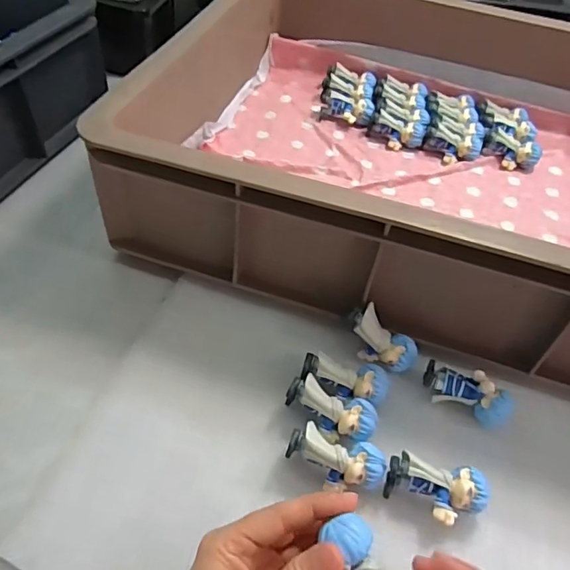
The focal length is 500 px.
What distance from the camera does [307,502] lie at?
26.5 centimetres

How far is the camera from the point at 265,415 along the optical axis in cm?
35.7

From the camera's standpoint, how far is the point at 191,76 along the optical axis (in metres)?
0.452

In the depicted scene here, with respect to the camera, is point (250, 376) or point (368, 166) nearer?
point (250, 376)

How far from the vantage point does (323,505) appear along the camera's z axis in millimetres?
265

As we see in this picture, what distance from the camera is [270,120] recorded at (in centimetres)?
58.3

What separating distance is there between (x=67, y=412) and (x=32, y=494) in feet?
0.187

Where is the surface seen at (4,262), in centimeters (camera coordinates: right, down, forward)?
(-24.2, -2.0, 43.4)

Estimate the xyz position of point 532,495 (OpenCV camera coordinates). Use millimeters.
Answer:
(167, 142, 339)

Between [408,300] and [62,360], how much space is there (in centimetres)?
27.5

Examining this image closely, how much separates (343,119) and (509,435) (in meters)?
0.389

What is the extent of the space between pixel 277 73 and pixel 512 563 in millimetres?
583

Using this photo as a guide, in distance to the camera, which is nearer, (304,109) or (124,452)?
(124,452)

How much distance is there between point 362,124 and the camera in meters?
0.583

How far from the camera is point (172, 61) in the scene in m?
0.413

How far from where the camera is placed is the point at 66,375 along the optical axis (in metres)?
0.371

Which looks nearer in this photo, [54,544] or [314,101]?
[54,544]

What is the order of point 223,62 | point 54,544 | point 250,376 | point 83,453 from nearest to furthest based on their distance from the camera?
1. point 54,544
2. point 83,453
3. point 250,376
4. point 223,62

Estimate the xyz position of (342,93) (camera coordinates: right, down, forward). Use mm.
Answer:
(68, -225, 589)

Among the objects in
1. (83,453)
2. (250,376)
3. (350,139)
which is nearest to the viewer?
(83,453)

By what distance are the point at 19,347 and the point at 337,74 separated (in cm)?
45.9

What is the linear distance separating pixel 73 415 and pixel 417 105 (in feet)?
1.603

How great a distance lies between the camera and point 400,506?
1.073 ft
